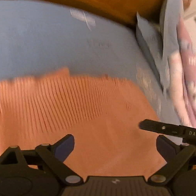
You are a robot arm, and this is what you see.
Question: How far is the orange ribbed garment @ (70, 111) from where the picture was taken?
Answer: Roughly 21.3 cm.

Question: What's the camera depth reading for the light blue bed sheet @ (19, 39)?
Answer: The depth is 20.5 cm.

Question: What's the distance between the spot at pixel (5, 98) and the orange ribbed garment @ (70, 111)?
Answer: Estimated: 9.7 cm.

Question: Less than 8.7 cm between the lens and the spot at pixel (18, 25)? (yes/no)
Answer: no

